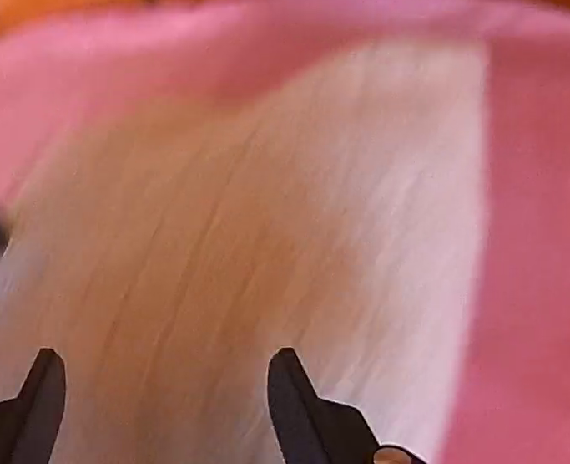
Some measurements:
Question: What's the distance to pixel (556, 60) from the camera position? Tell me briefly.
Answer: It's 13.0 inches away.

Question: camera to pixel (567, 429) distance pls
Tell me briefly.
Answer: 6.4 inches or so.

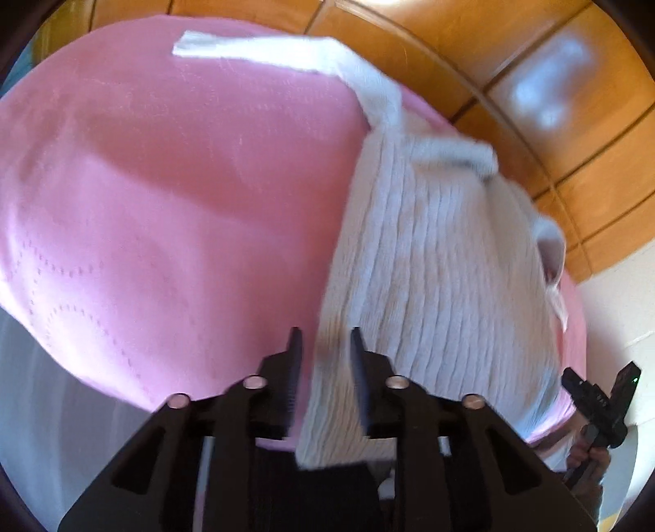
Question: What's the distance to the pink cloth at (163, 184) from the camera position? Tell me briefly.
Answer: It's 5.3 inches away.

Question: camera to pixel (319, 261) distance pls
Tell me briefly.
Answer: 6.7 inches or so.

